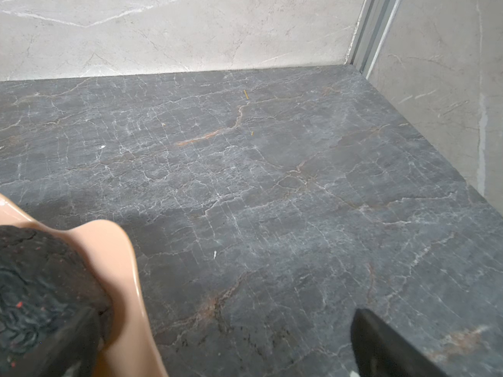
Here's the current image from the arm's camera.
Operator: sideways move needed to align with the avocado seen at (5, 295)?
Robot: Left: 3.4 inches
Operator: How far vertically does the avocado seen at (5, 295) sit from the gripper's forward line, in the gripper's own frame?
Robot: Up: 0.1 inches
